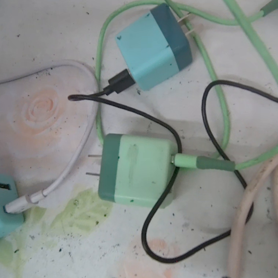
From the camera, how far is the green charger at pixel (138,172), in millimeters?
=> around 151 millimeters
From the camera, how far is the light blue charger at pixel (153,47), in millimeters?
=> around 170 millimeters
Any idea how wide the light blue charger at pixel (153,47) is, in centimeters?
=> around 4.5 centimeters
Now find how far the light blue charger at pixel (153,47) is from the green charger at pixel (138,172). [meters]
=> around 0.082 meters
